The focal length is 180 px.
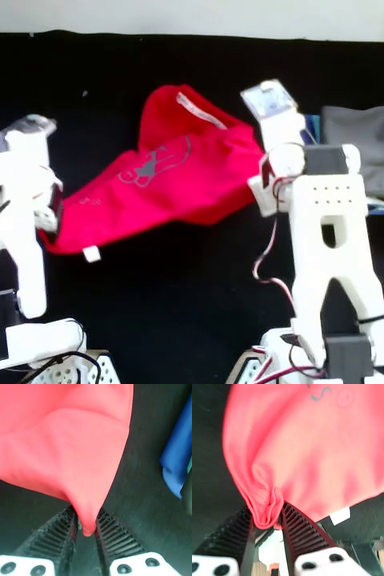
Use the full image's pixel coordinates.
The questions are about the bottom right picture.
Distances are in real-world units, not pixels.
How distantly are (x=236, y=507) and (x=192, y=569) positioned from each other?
0.126 meters

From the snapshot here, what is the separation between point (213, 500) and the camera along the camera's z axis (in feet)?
0.616

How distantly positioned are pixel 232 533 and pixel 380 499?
158 mm

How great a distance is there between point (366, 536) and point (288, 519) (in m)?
0.153

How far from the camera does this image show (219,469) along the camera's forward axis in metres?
0.167

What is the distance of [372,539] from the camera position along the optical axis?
0.745ft

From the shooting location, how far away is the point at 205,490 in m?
0.180

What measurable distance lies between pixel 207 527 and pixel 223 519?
0.024 m

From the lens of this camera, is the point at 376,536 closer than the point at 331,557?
No

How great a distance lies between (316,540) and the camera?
91 millimetres

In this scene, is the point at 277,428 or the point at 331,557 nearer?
the point at 331,557

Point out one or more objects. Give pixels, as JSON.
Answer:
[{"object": "red shirt", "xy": [321, 452]}]

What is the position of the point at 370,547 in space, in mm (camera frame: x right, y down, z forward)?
(105, 87, 237)

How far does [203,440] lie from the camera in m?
0.150

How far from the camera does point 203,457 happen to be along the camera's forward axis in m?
0.159

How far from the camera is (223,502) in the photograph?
190 mm

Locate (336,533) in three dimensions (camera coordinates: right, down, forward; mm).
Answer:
(58, 64, 220)

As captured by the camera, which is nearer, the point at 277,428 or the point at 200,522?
the point at 277,428
